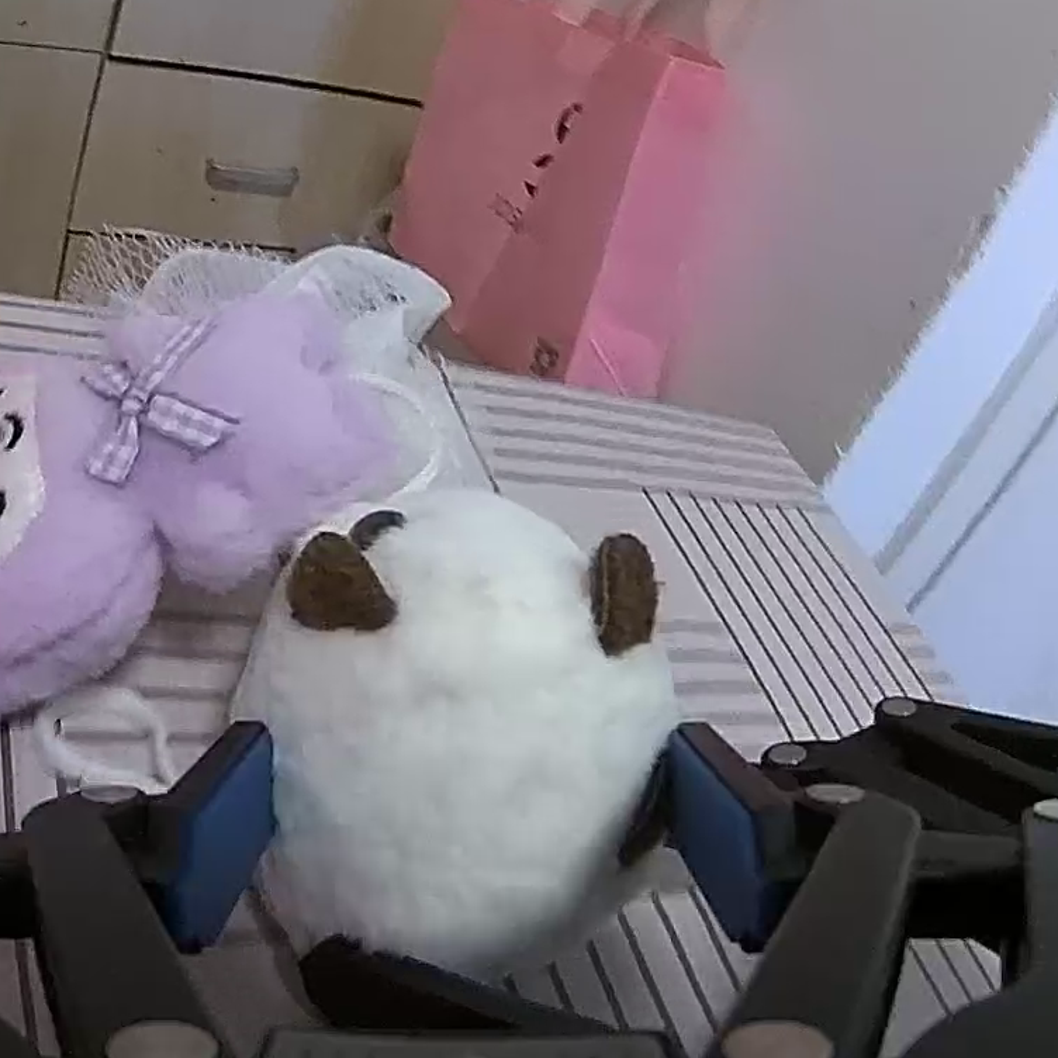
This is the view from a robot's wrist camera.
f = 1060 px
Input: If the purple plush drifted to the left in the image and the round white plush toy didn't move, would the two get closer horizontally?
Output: No
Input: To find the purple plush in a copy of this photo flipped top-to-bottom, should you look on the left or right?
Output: Left
